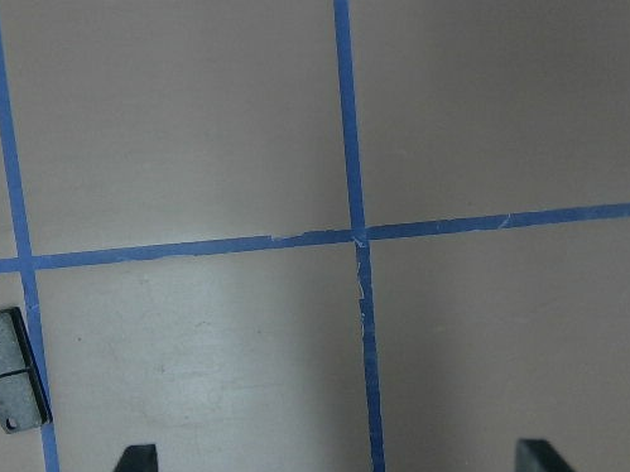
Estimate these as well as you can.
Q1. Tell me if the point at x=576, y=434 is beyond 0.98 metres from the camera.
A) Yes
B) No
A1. B

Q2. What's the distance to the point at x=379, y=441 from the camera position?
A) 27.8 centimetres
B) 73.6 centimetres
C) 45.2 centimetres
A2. C

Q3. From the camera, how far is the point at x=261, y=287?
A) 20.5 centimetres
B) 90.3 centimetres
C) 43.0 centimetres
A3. C

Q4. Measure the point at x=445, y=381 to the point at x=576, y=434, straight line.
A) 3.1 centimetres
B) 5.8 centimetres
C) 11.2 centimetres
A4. C

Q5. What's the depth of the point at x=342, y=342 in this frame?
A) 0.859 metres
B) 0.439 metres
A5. B

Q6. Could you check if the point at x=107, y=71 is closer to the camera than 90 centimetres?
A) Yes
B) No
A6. A

